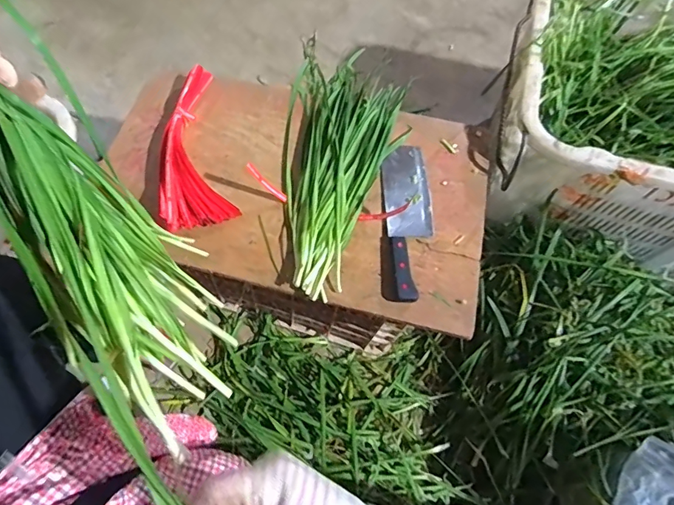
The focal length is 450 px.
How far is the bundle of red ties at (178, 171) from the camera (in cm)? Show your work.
Edges: (191, 69), (223, 222)
Real size ≈ 25.4 cm
Size in the image = sqrt((223 - 191)^2 + (222 - 69)^2) = 156 px
Depth = focal length * real size / size in the image = 450 * 25.4 / 156 = 73.3 cm
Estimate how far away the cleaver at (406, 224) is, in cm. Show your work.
Edges: (401, 145), (413, 302)
Real size ≈ 23.5 cm
Size in the image = sqrt((413 - 401)^2 + (302 - 145)^2) = 157 px
Depth = focal length * real size / size in the image = 450 * 23.5 / 157 = 67.4 cm
